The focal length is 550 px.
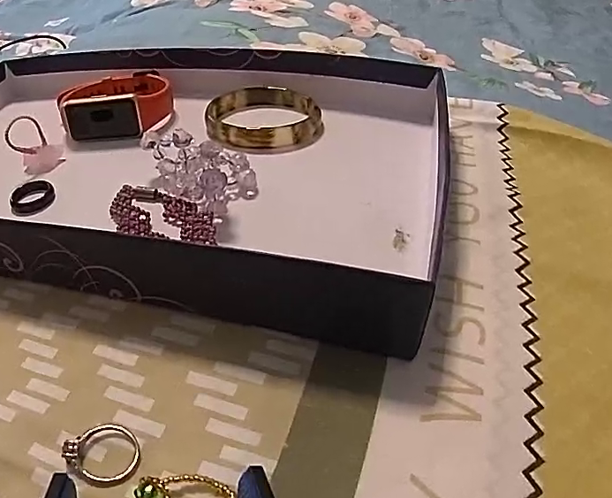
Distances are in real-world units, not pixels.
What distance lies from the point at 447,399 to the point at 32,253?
15.2cm

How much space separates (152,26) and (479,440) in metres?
0.61

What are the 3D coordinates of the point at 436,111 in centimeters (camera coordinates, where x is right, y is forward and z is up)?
(7.6, 29.5, 7.8)

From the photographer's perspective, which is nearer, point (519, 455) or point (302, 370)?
point (519, 455)

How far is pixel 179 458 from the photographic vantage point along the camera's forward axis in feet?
0.45

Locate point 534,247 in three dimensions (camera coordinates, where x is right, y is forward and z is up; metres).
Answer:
(0.098, 0.218, 0.005)

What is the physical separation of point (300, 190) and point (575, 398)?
0.464 feet

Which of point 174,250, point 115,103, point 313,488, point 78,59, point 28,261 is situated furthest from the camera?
point 78,59

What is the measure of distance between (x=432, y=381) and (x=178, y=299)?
0.09 meters

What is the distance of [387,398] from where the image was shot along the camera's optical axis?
0.16 m

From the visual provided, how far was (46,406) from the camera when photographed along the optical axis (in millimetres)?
149

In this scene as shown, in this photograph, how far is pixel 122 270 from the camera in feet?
0.57

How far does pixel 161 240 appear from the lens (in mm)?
163

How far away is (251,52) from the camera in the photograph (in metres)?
0.31

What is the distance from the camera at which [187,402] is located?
0.15 m

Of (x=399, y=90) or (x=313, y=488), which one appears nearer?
(x=313, y=488)

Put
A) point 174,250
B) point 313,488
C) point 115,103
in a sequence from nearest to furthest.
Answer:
point 313,488 → point 174,250 → point 115,103

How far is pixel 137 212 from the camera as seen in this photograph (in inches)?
8.81

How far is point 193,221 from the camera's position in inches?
8.64

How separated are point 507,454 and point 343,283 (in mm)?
69

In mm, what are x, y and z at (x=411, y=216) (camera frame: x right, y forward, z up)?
(45, 230, 15)

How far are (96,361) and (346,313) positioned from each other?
0.08 m

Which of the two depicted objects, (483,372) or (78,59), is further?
(78,59)
